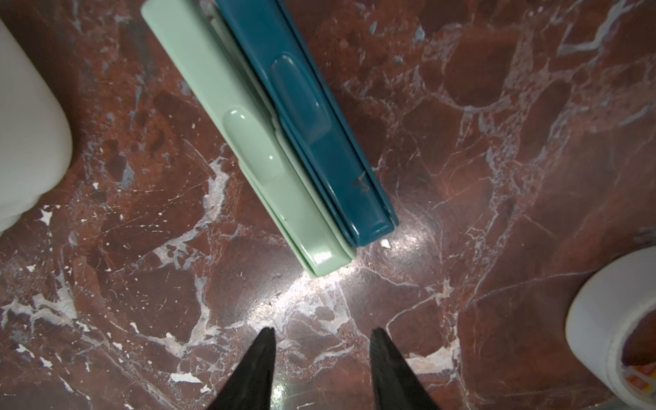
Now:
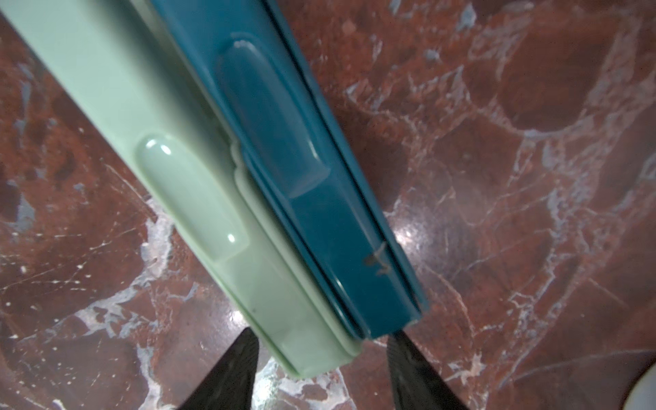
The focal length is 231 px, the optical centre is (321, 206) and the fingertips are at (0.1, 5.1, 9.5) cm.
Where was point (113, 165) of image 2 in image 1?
[189, 139]
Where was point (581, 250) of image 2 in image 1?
[514, 192]
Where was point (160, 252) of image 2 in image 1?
[216, 201]
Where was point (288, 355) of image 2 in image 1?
[307, 256]
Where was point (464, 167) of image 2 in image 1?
[425, 134]
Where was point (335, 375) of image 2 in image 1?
[339, 298]
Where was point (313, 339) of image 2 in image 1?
[323, 244]
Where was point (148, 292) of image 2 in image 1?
[205, 232]
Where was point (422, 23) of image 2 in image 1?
[390, 39]
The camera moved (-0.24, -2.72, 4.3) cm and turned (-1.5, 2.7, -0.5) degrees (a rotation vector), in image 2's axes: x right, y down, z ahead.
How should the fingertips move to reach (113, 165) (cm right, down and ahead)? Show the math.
Same point in image 1: (189, 139)
Lens distortion: small
Without the rotation = (189, 139) rotated by (1.5, -2.7, 0.5) degrees = (174, 129)
Shift in x = 174 - 113 = 61 px
Pixels from centre = 174 - 321 = -147 px
Depth = (focal length * move right - pixels from centre * move ahead) / shift = (231 * (-0.24) - (-147) * 4.3) / 61 = (-55.44 - (-632.1)) / 61 = 576.66 / 61 = 9.5 cm
Right of the camera = (x - centre x) * depth / focal length = (113 - 321) * 9.5 / 231 = -8.6 cm
Down from the camera = (y - centre y) * depth / focal length = (165 - 206) * 9.5 / 231 = -1.7 cm
Offset = (right, down, depth) - fingertips = (-8.6, -1.7, 9.5) - (0.1, 5.1, 9.5) = (-8.7, -6.8, 0.0) cm
Between the fingers? no
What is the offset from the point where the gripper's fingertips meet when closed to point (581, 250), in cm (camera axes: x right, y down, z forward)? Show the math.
Same point in image 1: (514, 192)
Lens distortion: small
Without the rotation = (514, 192) rotated by (1.5, -2.7, 0.5) degrees = (497, 188)
Shift in x = 497 - 581 = -84 px
Pixels from centre = 497 - 321 = 176 px
Depth = (focal length * move right - pixels from centre * move ahead) / shift = (231 * (-0.24) - 176 * 4.3) / (-84) = (-55.44 - 756.8) / (-84) = -812.24 / (-84) = 9.7 cm
Right of the camera: about 11.0 cm
Down from the camera: about 1.7 cm
Offset = (right, down, depth) - fingertips = (11.0, 1.7, 9.7) - (0.1, 5.1, 9.5) = (10.9, -3.4, 0.2) cm
Between the fingers? no
